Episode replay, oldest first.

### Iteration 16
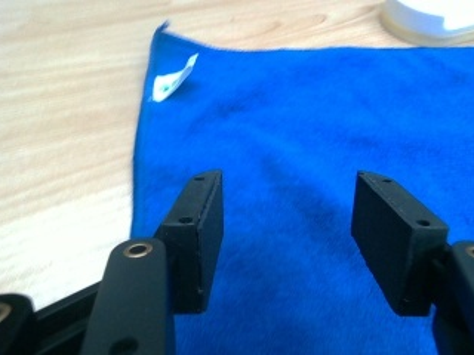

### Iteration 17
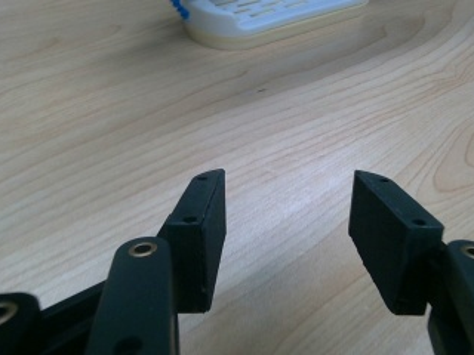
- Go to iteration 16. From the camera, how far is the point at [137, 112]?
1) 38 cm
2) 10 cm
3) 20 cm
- 3
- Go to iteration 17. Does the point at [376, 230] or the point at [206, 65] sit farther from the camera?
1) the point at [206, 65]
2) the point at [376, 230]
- 1
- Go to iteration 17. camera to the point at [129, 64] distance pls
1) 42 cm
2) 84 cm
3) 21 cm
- 3
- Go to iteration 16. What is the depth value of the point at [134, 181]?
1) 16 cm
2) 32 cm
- 1
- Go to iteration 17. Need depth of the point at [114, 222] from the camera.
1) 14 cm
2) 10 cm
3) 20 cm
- 1
